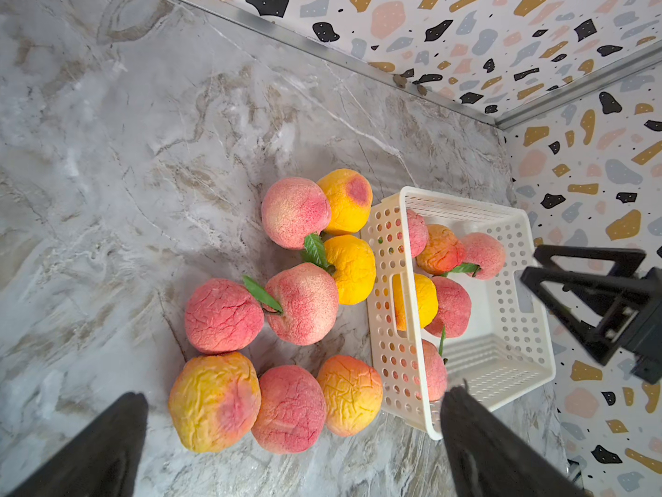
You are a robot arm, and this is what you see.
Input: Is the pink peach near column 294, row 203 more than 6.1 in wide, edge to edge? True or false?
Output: false
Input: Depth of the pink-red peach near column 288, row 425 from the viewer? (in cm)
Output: approx. 26.0 cm
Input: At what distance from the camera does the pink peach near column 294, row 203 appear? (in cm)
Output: approx. 29.9 cm
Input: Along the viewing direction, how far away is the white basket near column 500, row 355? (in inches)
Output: approx. 22.3 in
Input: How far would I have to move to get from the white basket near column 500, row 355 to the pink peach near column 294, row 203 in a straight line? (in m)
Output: approx. 0.516 m
